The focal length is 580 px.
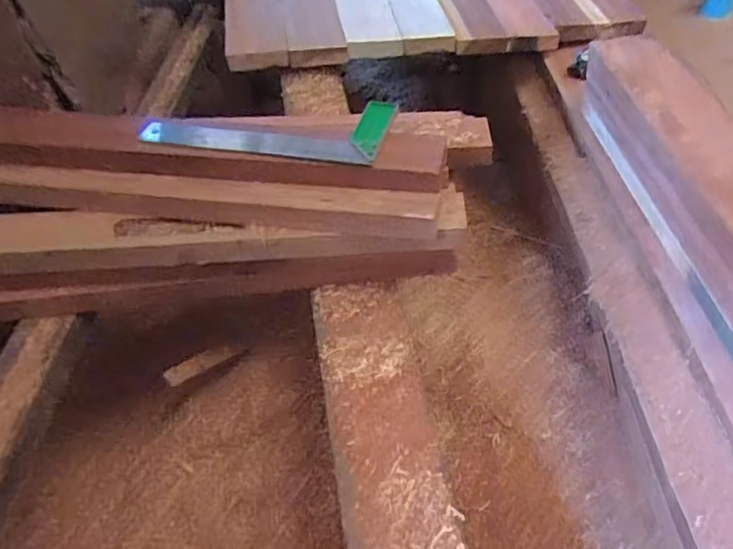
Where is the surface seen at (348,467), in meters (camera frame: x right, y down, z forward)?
(-0.017, 0.207, 0.630)

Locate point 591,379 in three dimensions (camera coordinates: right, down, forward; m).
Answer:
(0.363, 0.170, 0.892)

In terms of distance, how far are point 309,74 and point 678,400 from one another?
2.846 feet

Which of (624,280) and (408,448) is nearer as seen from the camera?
(408,448)

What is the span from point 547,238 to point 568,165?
8.07 inches

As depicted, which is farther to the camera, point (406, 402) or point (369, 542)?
point (406, 402)

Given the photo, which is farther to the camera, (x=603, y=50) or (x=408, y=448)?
(x=603, y=50)

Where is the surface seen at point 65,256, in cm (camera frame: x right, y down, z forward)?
(-35.0, -2.0, 75.4)

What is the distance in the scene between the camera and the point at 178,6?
4.734ft

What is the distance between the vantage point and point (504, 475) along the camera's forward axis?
0.858 metres

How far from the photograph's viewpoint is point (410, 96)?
5.826ft

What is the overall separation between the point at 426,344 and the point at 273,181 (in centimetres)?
36.0

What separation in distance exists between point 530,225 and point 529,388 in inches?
20.08

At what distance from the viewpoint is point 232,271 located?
0.766 meters

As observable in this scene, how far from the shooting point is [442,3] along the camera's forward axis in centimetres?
134.2

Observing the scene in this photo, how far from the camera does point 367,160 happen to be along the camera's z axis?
69.3cm

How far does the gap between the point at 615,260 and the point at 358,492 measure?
0.516m

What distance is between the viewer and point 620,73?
0.856 meters

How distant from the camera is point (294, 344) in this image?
932mm

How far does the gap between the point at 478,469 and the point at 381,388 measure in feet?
0.934

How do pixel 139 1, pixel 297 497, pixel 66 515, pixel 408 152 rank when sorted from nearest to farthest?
pixel 408 152, pixel 297 497, pixel 66 515, pixel 139 1

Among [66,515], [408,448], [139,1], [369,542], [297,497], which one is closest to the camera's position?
[369,542]

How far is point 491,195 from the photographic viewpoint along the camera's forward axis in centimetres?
127.0
